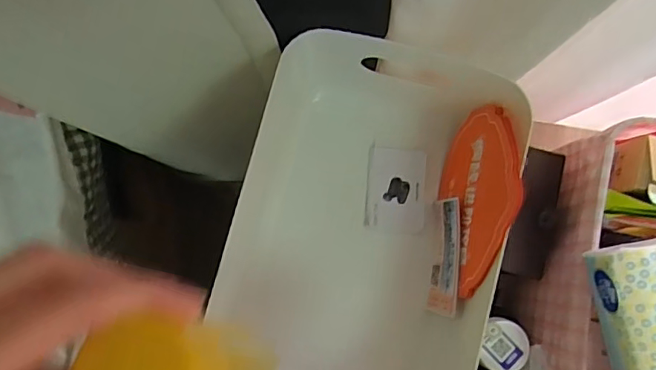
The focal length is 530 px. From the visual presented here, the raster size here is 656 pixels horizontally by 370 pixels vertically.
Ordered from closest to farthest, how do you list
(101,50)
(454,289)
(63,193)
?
(454,289) → (63,193) → (101,50)

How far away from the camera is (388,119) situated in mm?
505

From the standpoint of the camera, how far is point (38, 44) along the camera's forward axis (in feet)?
2.50

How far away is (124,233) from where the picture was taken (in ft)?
2.61

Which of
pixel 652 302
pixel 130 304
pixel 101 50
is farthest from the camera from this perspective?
pixel 101 50

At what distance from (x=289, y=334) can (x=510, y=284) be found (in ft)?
0.69

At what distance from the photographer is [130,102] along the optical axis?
2.868 feet

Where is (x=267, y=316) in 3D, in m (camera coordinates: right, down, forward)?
(-0.054, 0.117, 0.469)

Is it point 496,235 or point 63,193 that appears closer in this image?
point 496,235

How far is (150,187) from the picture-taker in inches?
40.33

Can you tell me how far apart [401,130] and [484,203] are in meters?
0.12

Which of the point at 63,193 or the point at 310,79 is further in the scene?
the point at 63,193

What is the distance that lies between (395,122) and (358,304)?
17.5 cm

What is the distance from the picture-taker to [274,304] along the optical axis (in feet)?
1.56

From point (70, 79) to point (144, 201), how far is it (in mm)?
279

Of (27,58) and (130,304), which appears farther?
(27,58)

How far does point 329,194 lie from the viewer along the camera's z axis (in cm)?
50.3

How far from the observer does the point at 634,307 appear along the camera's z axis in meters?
0.31

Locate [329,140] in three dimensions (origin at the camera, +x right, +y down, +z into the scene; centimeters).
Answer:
(0.2, -4.2, 50.2)

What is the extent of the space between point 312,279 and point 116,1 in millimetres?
590

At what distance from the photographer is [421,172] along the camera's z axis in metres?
0.51

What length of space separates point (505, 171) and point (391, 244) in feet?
0.46

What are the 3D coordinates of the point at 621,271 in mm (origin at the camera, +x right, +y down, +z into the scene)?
(176, 52, 316)
